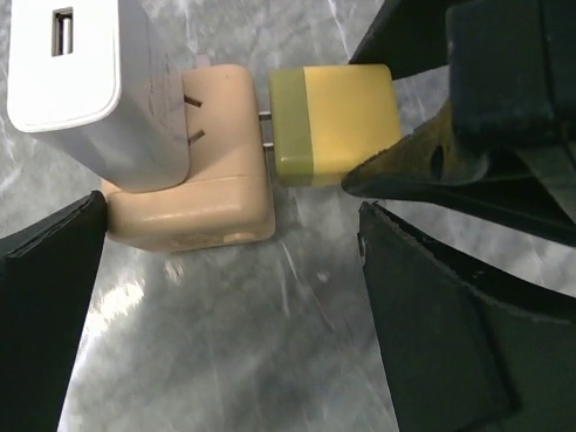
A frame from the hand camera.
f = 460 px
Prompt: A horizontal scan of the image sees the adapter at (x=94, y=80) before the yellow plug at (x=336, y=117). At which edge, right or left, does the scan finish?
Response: right

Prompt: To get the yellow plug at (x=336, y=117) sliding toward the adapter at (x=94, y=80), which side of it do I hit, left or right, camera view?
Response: right

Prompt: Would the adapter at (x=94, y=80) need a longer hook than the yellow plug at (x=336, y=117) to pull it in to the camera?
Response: no

